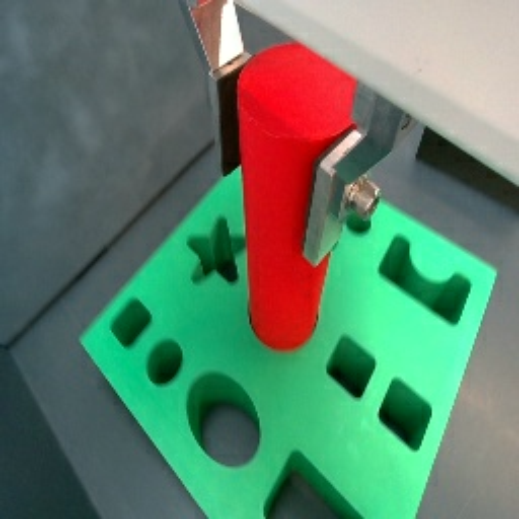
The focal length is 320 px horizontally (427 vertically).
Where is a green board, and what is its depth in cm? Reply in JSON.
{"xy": [361, 412], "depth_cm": 20.3}
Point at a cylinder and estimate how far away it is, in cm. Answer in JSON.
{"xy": [294, 104], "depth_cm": 12.9}
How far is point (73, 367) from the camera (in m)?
0.284
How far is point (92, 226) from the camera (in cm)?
33.3
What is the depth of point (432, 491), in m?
0.223
